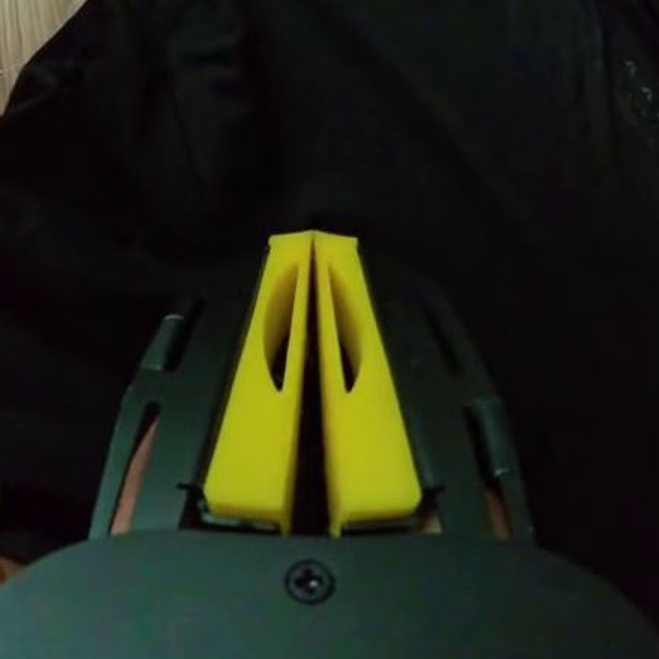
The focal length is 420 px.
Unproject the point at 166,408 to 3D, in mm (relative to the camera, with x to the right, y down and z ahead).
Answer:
(-30, 15, 76)

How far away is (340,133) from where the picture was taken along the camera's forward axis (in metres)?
0.181

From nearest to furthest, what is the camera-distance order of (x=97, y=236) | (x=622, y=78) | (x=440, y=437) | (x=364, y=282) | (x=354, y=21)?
1. (x=440, y=437)
2. (x=364, y=282)
3. (x=97, y=236)
4. (x=354, y=21)
5. (x=622, y=78)

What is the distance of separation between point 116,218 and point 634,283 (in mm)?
275

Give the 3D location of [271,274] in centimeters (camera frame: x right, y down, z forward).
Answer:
(-1.4, -1.3, 10.3)

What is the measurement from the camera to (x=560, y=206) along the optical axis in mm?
207

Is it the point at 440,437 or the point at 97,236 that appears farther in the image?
the point at 97,236

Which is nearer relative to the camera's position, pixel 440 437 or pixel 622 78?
pixel 440 437

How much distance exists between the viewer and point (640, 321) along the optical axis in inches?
8.45

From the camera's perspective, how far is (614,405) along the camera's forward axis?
0.671ft

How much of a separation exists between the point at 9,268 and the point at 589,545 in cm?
30.2

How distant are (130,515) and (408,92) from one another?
21.1 centimetres

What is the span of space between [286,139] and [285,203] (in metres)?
0.031

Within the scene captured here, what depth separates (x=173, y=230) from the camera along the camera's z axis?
0.158 meters

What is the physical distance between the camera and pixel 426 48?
0.196 m

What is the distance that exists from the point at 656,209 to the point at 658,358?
0.100 metres

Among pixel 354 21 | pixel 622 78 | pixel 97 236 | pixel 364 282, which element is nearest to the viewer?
pixel 364 282

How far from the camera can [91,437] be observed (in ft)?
0.433

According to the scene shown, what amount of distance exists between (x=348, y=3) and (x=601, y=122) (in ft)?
0.593

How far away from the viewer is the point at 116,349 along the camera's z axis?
0.144 m

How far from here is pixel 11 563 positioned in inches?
5.42

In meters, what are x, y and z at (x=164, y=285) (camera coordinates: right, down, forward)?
(-0.063, -0.016, 0.154)

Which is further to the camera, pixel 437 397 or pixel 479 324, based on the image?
pixel 479 324
